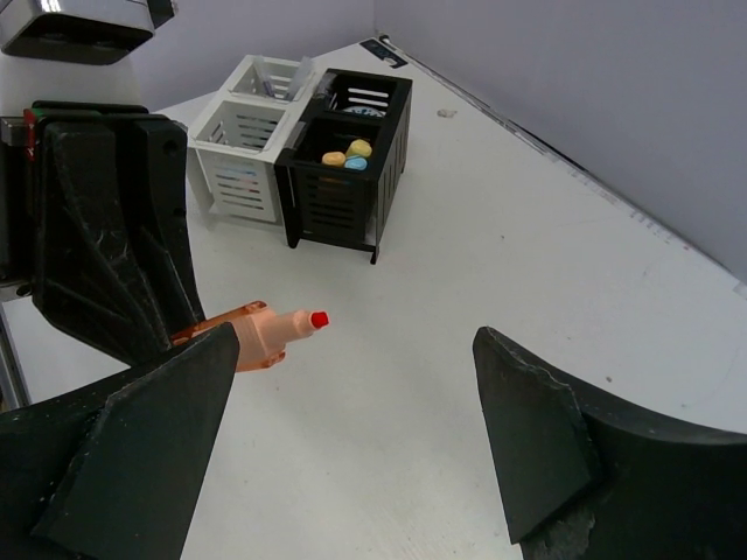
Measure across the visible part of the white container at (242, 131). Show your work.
Actual size ≈ 20.5 cm
Edge pixels: (224, 217), (266, 58)
Size in the image = √((266 - 224)² + (217 - 58)²) = 164 px
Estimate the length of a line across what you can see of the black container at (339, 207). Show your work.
Actual size ≈ 21.2 cm
Edge pixels: (325, 243), (358, 72)
Size in the image = √((358 - 325)² + (243 - 72)²) = 174 px
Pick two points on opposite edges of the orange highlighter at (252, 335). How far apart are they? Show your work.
Actual size ≈ 2.6 cm
Edge pixels: (242, 307), (265, 368)
Size in the image = √((265 - 242)² + (368 - 307)²) = 65 px
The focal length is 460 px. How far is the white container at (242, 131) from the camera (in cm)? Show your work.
Distance = focal length × actual size / size in the image = 460 × 20.5 / 164 = 57.5 cm
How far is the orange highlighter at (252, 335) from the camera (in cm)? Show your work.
Distance = focal length × actual size / size in the image = 460 × 2.6 / 65 = 18.4 cm
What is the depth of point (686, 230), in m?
0.602
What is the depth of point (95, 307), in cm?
21.5
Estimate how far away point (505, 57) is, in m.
0.702
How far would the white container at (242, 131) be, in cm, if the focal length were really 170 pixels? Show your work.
Distance = focal length × actual size / size in the image = 170 × 20.5 / 164 = 21.2 cm
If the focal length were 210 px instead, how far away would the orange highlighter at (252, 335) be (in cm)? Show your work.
Distance = focal length × actual size / size in the image = 210 × 2.6 / 65 = 8.4 cm
